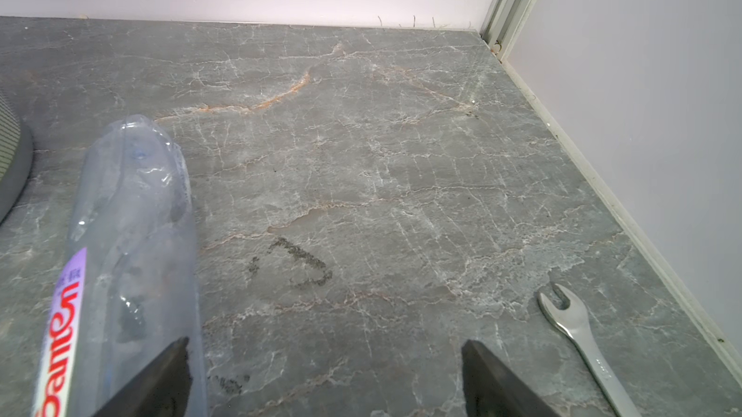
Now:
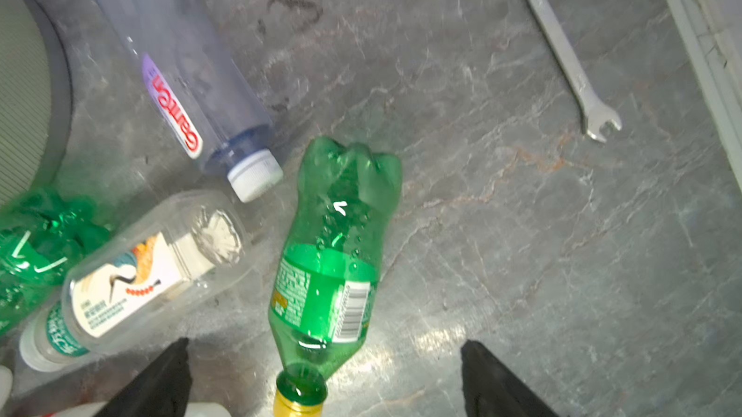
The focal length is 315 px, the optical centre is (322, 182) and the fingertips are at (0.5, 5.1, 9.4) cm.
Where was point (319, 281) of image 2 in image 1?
out of view
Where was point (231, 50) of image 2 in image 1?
[205, 279]
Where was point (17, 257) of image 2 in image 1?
out of view
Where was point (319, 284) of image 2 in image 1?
out of view
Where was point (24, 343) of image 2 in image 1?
out of view
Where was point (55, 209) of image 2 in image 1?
out of view
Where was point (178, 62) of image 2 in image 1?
[117, 275]
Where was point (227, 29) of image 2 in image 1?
[213, 253]
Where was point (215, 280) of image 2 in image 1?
out of view
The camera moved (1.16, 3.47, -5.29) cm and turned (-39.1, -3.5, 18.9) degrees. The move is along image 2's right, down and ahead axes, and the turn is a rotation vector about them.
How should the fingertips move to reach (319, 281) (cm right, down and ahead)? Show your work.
Match in image 1: out of view, so can't triangulate
Depth by eye ≈ 16.8 cm
Right of the camera ≈ -0.1 cm
Down from the camera ≈ 4.9 cm
From the fingertips = (right, down, depth) − fingertips = (-0.1, 4.9, 16.8) − (0.5, 5.1, 9.4) = (-0.6, -0.2, 7.4) cm
If I closed now, would that point be between the fingertips? no
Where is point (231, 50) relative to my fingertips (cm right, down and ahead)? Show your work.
Match in image 1: (205, 279)
Lens distortion: small, but non-square pixels can throw off triangulation
Depth by eye ≈ 23.6 cm
Right of the camera ≈ -6.8 cm
Down from the camera ≈ -9.2 cm
From the fingertips = (right, down, depth) − fingertips = (-6.8, -9.2, 23.6) − (0.5, 5.1, 9.4) = (-7.3, -14.3, 14.2) cm
If I closed now, would that point be between the fingertips? no
